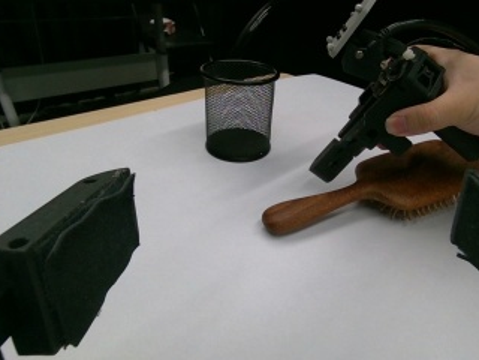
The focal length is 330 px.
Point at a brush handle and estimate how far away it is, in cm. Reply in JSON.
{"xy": [288, 216], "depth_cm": 28.7}
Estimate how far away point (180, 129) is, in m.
0.451
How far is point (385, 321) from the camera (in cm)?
22.8
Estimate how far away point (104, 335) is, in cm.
20.2
